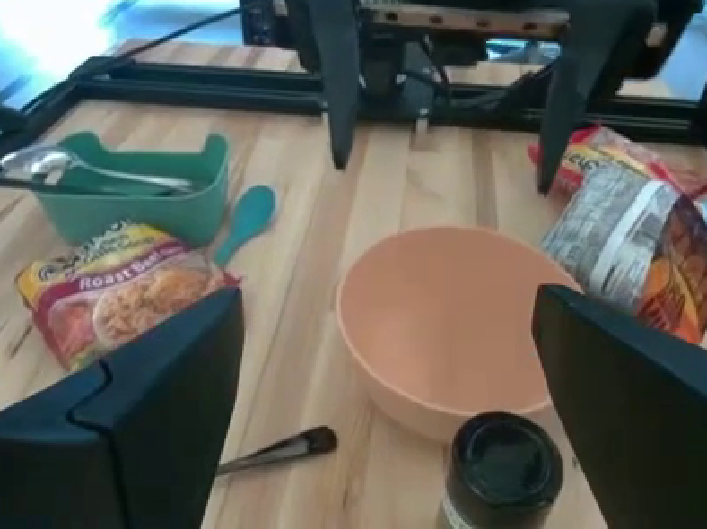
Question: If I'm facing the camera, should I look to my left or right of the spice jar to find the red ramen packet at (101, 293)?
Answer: right

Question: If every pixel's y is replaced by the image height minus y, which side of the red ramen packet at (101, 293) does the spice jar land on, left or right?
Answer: right

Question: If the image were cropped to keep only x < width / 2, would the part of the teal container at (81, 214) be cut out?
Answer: no

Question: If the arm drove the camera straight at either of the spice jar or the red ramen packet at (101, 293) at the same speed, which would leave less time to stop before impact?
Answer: the spice jar

